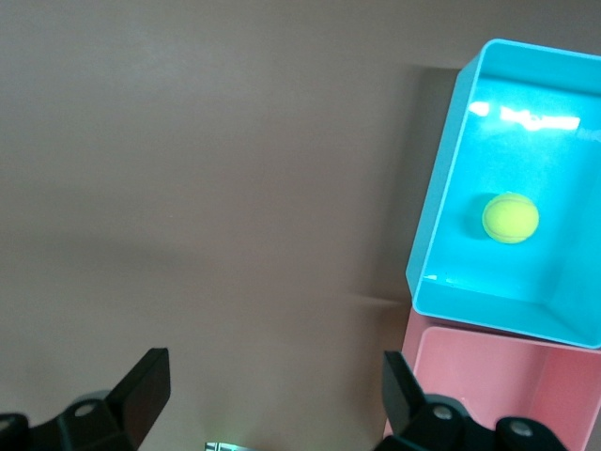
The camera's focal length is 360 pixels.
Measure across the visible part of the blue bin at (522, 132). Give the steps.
Real size ≈ 32.0 cm
Edge pixels: (500, 329), (549, 47)
Size in the image = √((549 - 500)² + (329 - 47)²) = 286 px
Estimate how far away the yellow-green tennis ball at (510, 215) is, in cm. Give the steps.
Real size ≈ 6.5 cm
Edge pixels: (510, 193), (510, 242)
Size in the image = 242 - 193 = 49 px
Depth = focal length · real size / size in the image = 360 · 6.5 / 49 = 47.8 cm
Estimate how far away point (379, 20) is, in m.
0.468
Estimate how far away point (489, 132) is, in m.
0.492
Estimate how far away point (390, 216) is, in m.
0.526
